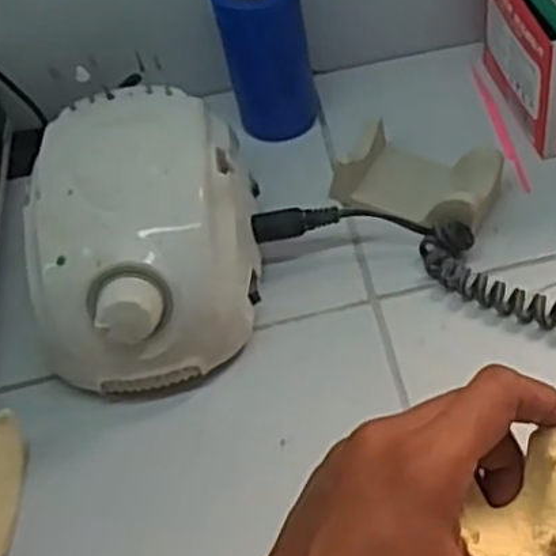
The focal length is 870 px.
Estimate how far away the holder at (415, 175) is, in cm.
49.0
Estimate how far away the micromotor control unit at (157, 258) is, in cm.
44.4
